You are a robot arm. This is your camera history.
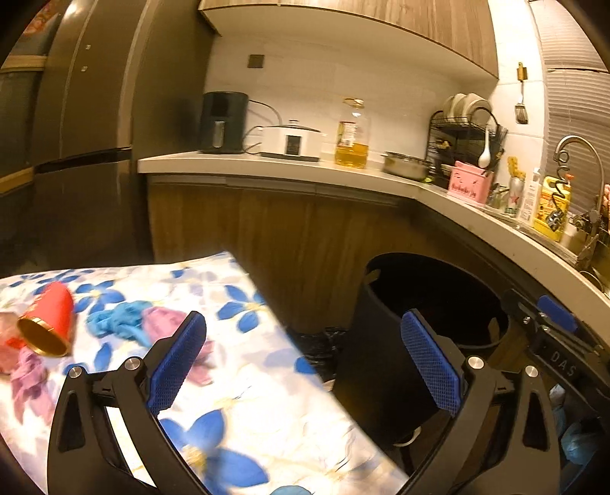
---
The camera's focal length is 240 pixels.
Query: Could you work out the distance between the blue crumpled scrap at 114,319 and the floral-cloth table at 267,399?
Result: 192 millimeters
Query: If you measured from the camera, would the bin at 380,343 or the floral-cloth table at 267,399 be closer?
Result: the floral-cloth table
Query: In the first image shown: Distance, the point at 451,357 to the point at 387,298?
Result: 334 millimeters
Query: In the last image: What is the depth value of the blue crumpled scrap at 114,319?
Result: 195 millimeters
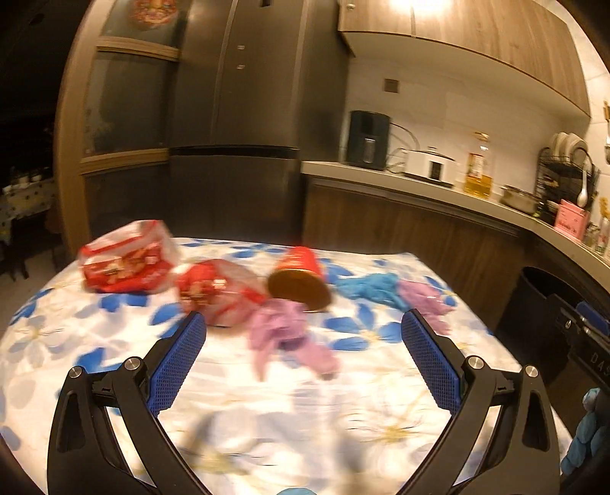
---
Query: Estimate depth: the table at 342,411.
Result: 161 millimeters
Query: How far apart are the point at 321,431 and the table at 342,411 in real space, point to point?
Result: 27 millimeters
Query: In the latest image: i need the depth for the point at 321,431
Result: 142 millimeters
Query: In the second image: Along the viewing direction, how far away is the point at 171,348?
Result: 74 millimeters
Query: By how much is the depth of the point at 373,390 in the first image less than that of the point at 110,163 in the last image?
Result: 494 millimeters
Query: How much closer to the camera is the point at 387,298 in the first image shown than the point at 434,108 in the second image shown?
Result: 645 millimeters
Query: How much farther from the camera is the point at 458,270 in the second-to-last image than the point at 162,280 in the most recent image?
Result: 71 millimeters
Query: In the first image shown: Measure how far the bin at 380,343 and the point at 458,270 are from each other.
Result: 219 millimeters
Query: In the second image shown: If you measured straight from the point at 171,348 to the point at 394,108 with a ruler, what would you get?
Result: 1479 millimeters
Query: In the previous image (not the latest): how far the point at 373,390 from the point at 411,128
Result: 1365 millimeters
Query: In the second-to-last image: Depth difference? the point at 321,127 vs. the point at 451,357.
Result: 1067 millimeters
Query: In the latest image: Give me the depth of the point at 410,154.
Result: 978 millimeters
